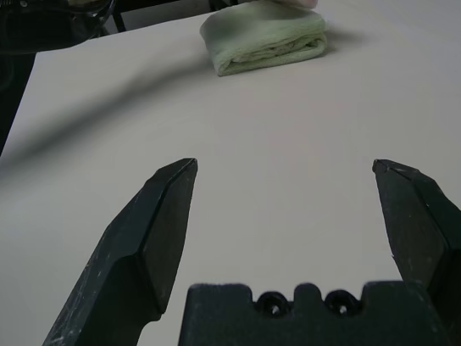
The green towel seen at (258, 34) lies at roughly 46.0 centimeters from the camera.
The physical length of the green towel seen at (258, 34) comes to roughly 17.2 centimeters.
